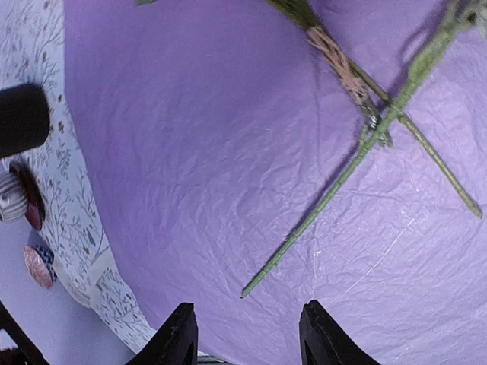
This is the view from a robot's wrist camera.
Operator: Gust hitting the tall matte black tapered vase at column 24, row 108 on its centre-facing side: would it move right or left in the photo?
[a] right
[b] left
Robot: b
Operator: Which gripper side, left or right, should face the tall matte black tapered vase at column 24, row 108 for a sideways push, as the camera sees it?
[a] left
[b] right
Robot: a
